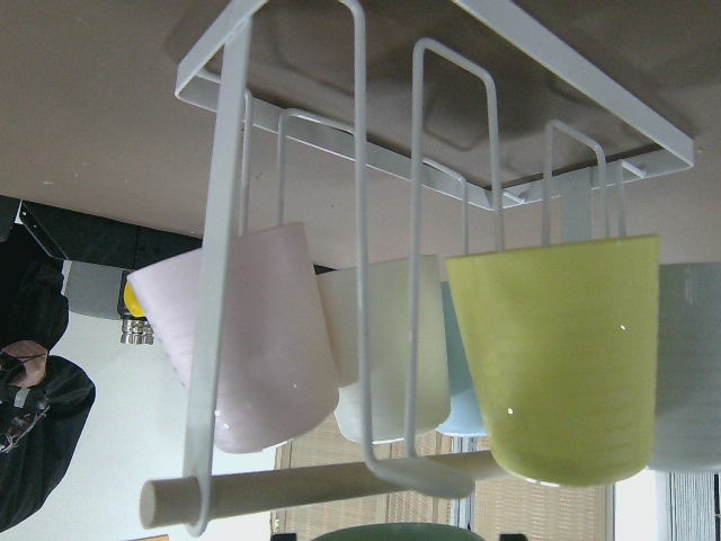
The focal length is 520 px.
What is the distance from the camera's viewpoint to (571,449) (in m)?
0.171

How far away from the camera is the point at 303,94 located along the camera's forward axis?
0.252 meters

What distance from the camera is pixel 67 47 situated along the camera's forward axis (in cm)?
22.4

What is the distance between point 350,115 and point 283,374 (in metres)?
0.142

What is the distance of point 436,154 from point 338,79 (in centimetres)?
9.7

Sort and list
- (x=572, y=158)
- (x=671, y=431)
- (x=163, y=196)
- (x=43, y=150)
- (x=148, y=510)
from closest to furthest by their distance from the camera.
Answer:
1. (x=148, y=510)
2. (x=671, y=431)
3. (x=572, y=158)
4. (x=43, y=150)
5. (x=163, y=196)

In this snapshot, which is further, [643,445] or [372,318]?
[372,318]

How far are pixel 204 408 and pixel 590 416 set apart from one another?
0.121 m

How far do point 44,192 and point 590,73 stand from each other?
431 mm

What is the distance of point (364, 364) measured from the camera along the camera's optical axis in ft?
0.431

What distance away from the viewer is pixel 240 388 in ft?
0.633

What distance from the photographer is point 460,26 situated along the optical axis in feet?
0.635

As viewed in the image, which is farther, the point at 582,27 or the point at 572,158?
the point at 572,158

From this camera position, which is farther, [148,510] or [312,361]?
[312,361]

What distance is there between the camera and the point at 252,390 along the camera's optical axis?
0.194m

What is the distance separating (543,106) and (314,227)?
28.9 cm

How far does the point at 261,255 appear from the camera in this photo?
0.633 ft

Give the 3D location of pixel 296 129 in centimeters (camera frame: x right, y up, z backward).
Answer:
(-3.3, 7.5, -27.1)

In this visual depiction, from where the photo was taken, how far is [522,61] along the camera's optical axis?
8.40 inches

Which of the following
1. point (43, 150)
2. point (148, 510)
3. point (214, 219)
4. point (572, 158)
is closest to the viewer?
point (148, 510)

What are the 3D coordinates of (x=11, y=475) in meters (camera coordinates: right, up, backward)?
(-0.918, -0.529, -1.368)

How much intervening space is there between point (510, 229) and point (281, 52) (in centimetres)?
30.2

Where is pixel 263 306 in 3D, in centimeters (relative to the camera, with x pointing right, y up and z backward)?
(-3.6, -1.2, -19.3)
